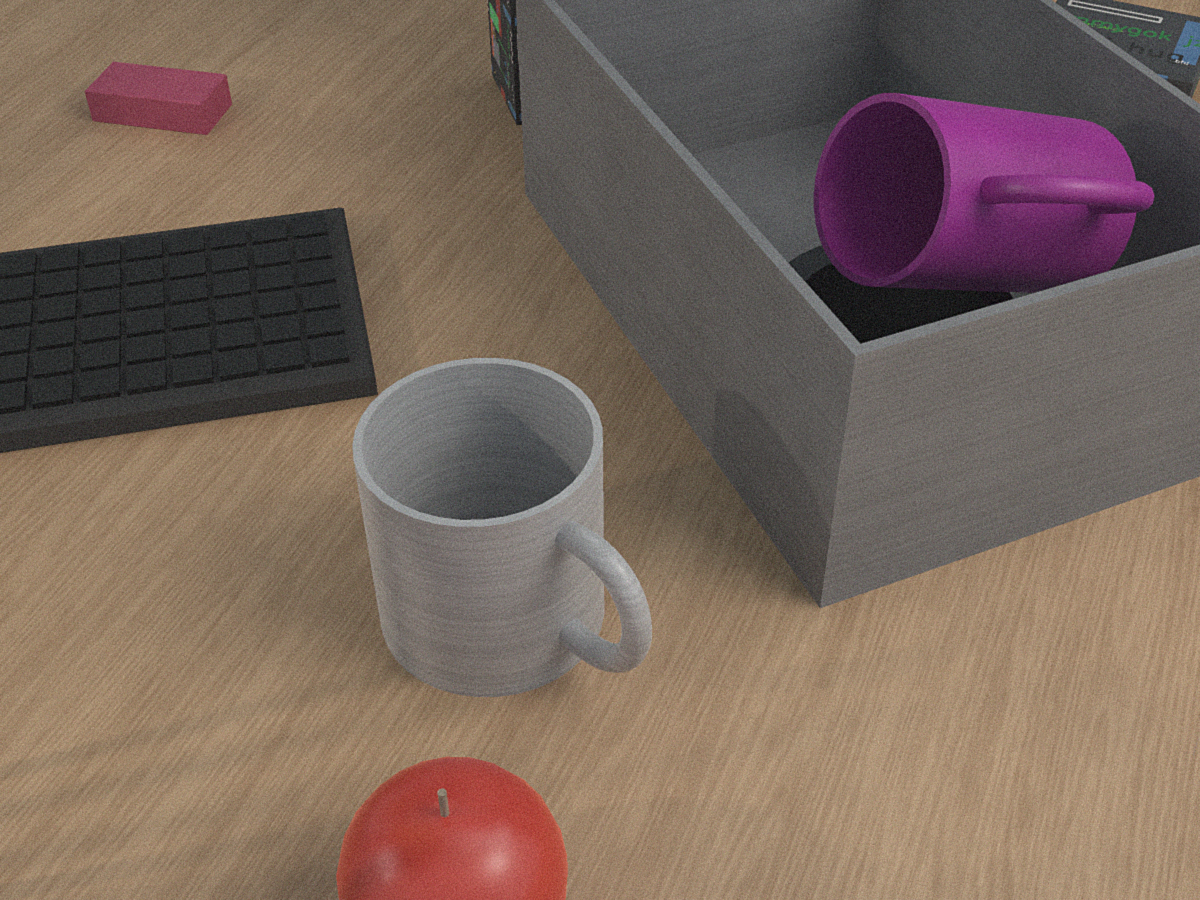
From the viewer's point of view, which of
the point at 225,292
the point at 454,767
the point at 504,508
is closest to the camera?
the point at 454,767

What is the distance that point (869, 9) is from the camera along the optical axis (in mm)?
760

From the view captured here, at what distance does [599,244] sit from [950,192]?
0.19m

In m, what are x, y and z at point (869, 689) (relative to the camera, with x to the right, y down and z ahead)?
(0.094, 0.084, 0.523)

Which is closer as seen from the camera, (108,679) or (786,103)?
(108,679)

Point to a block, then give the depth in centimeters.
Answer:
(159, 98), 78.7 centimeters

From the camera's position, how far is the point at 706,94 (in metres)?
0.75

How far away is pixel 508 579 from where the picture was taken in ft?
1.58

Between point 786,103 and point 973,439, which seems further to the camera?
point 786,103

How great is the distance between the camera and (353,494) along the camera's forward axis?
0.60m

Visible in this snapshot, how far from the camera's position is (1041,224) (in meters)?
0.55

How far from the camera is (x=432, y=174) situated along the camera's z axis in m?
0.77

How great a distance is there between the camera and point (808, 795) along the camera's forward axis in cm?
49.1

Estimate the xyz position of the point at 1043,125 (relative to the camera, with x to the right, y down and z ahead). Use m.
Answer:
(0.166, -0.121, 0.559)

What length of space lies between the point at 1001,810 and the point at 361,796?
0.687ft

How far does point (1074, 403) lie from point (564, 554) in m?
0.19

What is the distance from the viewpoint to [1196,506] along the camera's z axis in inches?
23.12

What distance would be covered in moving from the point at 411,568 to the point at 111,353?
0.736ft
